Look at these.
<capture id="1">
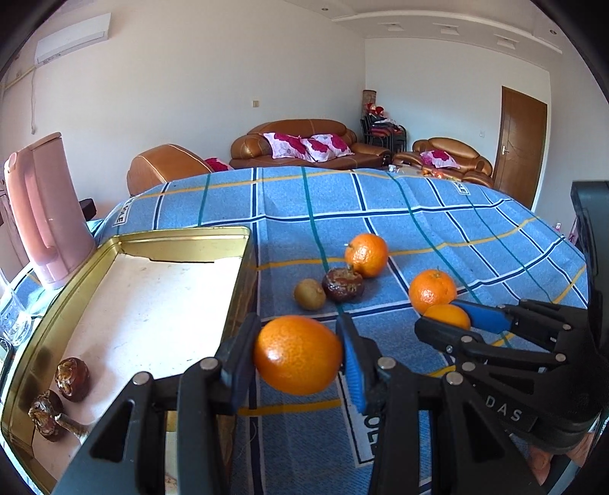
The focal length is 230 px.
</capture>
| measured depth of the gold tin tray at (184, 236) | 23.4cm |
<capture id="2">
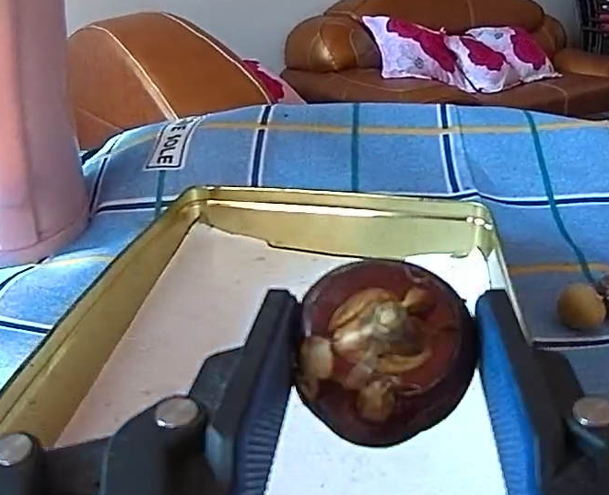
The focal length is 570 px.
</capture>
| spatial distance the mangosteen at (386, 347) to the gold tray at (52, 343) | 17.2cm |
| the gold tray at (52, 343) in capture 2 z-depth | 22.2cm |
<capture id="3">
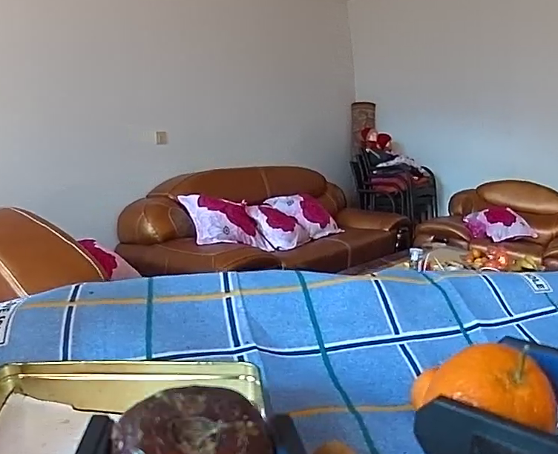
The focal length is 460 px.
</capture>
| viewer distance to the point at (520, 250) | 288.6cm |
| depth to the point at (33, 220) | 128.2cm |
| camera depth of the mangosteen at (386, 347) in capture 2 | 10.4cm |
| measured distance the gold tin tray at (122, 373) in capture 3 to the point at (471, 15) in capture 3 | 468.6cm |
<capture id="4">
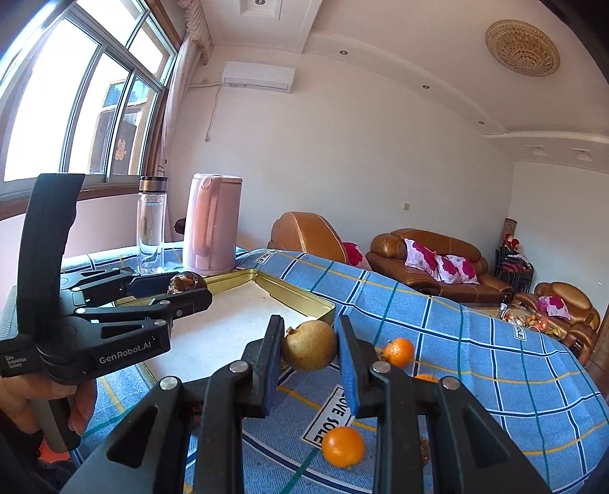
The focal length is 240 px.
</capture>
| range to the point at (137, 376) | 17.7cm |
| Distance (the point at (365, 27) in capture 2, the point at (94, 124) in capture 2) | 150.3cm |
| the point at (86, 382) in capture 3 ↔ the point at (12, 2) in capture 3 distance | 263.6cm |
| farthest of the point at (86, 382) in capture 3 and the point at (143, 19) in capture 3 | The point at (143, 19) in capture 3 |
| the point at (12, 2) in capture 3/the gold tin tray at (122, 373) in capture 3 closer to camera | The gold tin tray at (122, 373) in capture 3 |
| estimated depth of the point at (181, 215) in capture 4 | 240.3cm |
